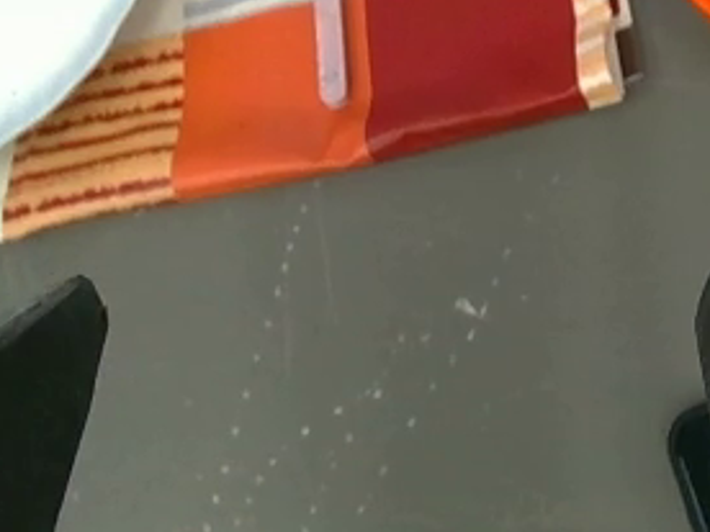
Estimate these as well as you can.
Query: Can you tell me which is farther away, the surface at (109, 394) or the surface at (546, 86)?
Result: The surface at (109, 394).
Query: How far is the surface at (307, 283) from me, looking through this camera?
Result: 42.4cm.
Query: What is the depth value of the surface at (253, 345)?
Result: 42.7cm.
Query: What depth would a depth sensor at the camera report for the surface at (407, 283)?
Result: 40.8cm.
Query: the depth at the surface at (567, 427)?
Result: 37.3cm.
